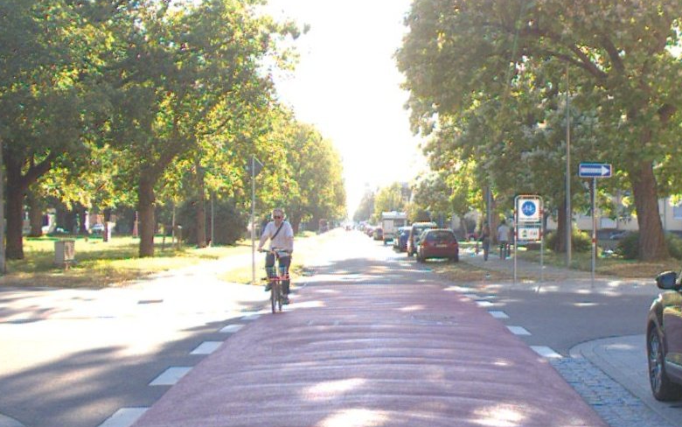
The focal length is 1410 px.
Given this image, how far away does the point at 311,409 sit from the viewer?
1221 centimetres

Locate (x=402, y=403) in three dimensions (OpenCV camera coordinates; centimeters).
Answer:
(55, 161, 1249)

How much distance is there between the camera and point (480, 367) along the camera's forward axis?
50.9 ft

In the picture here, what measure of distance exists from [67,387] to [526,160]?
42.0m

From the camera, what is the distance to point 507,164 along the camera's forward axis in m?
65.4

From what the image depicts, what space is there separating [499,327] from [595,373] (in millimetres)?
5969

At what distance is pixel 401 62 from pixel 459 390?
28.7 meters

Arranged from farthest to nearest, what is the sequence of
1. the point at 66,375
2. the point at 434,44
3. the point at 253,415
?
the point at 434,44
the point at 66,375
the point at 253,415

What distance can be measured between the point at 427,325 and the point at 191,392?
27.5 feet

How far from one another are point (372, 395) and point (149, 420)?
6.99 feet

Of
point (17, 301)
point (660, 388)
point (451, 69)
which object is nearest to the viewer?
point (660, 388)

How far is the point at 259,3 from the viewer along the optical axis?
4669cm

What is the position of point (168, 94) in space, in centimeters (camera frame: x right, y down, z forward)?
(-542, -360, 4533)

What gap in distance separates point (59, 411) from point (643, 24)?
91.2ft

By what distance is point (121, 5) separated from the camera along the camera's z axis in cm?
4325

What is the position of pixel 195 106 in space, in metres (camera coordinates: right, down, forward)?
(-5.55, -3.91, 54.87)

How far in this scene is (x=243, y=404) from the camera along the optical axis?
12.8 m

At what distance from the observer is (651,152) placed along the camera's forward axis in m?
40.7

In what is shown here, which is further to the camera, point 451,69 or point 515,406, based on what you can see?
point 451,69

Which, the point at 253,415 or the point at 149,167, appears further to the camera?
the point at 149,167

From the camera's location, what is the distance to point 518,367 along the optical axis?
50.7 ft

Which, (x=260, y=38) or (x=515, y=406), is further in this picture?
(x=260, y=38)

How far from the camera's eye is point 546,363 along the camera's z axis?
1614 centimetres
